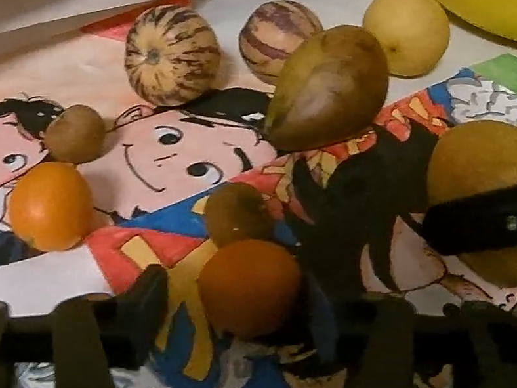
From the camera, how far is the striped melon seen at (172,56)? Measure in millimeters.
234 mm
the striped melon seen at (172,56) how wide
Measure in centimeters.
5.0 cm
